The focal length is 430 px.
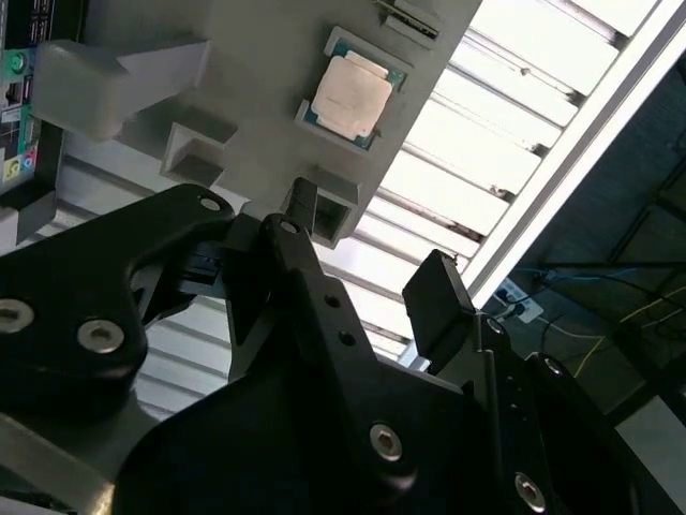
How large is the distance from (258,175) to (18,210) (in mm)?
159

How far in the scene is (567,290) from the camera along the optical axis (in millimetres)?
1311

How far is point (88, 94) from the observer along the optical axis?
154 millimetres

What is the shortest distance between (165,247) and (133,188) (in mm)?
274

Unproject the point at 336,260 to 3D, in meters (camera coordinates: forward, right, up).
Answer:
(0.354, -0.005, -0.004)

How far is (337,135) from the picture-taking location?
28.6 cm

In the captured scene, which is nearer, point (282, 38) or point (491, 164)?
point (282, 38)

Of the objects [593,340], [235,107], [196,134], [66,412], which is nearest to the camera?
[66,412]

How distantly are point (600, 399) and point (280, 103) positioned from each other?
1.767 m

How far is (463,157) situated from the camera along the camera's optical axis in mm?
310

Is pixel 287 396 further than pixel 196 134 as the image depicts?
No

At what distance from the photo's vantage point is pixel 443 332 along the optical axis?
126mm

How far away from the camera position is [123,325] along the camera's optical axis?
6.5 centimetres

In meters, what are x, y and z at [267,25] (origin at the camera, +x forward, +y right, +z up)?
(0.264, -0.046, 0.144)

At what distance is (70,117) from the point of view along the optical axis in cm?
15.8

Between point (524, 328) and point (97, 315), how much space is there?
1.511 meters

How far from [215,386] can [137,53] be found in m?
0.334

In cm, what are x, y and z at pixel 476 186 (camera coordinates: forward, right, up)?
(32.1, 10.2, 5.3)

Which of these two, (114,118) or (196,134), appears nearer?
(114,118)

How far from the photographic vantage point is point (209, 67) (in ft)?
0.907

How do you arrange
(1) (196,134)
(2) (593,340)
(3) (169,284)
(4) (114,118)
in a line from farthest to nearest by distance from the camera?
(2) (593,340)
(1) (196,134)
(4) (114,118)
(3) (169,284)

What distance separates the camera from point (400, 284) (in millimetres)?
365

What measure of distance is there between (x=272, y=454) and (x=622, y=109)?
33.2 centimetres
